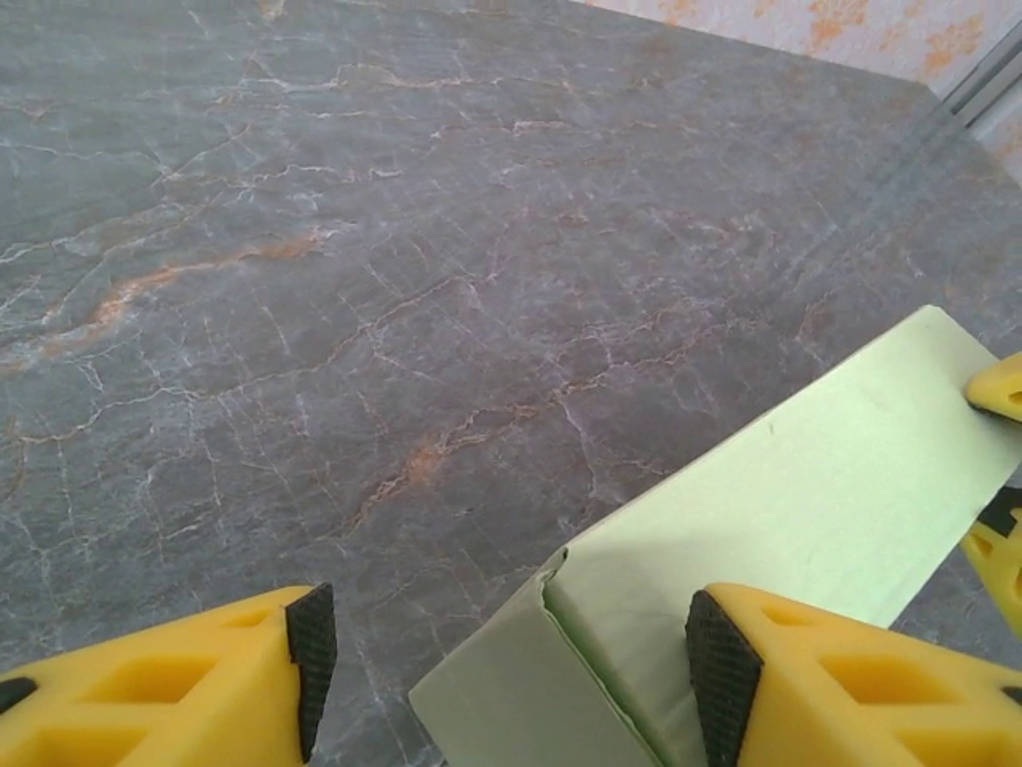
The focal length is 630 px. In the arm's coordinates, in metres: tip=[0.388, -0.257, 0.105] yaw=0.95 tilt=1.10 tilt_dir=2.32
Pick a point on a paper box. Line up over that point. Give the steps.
Paper box: pixel (767, 512)
Where the gripper would land: (476, 643)
Error right in the image ≈ 0.046 m
Error up in the image ≈ 0.021 m
Image right, in the arm's axes = (cos(yaw), sin(yaw)) = (cos(0.95), sin(0.95)) = (0.582, 0.813)
Image up, in the arm's axes = (-sin(yaw), cos(yaw)) = (-0.813, 0.582)
Move = error right × image right + error up × image up = 0.046 × (0.582, 0.813) + 0.021 × (-0.813, 0.582) = (0.010, 0.050) m
Target = tip + move = (0.388, -0.257) + (0.010, 0.050) = (0.398, -0.207) m
Length of the move = √(0.010² + 0.050²) = 0.051 m
Lined up before moving (within 0.02 m)? 0.051 ≥ 0.02, so no
